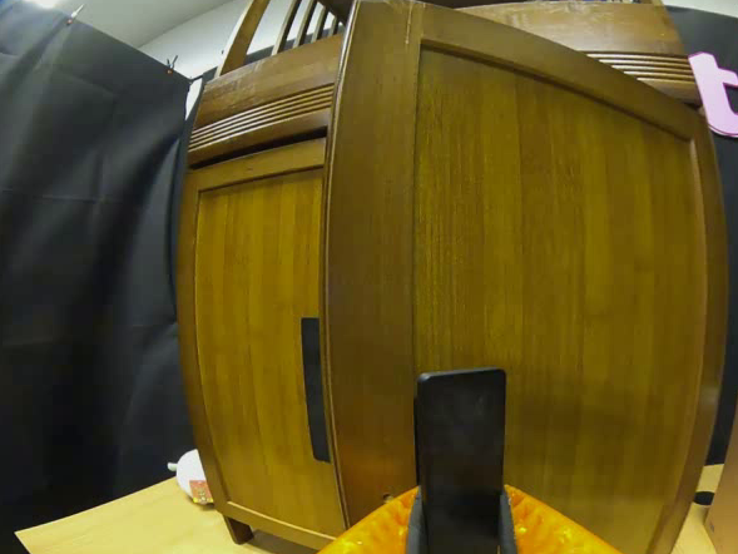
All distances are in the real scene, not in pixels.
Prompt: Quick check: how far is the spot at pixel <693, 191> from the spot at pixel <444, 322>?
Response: Approx. 22 centimeters.

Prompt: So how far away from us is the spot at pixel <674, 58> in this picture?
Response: Approx. 23 centimeters.

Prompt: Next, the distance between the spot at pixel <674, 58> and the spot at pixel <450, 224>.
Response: Approx. 30 centimeters.

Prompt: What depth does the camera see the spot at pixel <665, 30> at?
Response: Approx. 23 centimeters.

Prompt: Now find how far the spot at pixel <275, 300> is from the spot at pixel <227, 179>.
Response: Approx. 17 centimeters.

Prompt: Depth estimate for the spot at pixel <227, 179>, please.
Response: Approx. 44 centimeters.

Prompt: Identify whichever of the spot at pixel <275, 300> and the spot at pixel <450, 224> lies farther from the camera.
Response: The spot at pixel <275, 300>.

